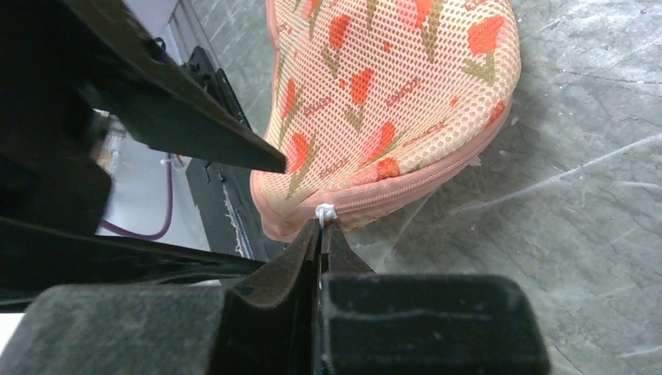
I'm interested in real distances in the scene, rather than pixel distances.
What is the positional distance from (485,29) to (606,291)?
124 millimetres

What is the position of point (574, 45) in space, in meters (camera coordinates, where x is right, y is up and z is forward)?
(0.118, 0.069, 0.166)

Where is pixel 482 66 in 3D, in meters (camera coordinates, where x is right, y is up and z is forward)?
(0.062, 0.051, 0.145)

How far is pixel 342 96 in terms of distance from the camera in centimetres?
20.8

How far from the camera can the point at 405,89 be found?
0.175m

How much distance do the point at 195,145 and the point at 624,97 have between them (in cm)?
19.6

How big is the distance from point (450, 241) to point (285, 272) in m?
0.131

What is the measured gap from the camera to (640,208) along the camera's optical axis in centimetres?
13.9

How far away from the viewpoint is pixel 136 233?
497 millimetres

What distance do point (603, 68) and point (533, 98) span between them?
0.030 metres

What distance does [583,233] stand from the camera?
15.0cm

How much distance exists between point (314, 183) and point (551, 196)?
120 mm

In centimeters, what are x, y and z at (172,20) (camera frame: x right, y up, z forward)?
(-30.1, 30.1, 61.3)

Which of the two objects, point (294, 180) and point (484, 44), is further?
point (294, 180)

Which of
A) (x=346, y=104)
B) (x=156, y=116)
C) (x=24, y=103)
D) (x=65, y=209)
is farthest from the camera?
(x=346, y=104)

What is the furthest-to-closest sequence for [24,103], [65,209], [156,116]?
[156,116], [65,209], [24,103]

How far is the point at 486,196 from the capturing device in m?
0.182

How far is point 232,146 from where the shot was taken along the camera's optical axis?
158 millimetres

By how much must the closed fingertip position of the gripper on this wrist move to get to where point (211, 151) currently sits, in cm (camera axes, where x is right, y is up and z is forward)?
(-5.5, 3.5, 1.4)

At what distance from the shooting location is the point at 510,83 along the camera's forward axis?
0.137m

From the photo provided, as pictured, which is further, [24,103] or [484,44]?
[484,44]

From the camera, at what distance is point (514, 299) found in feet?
0.107

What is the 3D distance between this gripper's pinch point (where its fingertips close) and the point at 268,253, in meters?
0.166

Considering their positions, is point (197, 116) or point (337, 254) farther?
point (197, 116)

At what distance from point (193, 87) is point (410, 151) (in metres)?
0.091

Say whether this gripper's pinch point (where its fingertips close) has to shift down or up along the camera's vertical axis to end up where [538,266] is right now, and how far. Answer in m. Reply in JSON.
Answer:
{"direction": "down", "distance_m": 0.019}

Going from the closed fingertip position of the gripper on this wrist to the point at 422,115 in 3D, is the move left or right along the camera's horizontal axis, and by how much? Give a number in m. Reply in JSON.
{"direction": "right", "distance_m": 0.046}
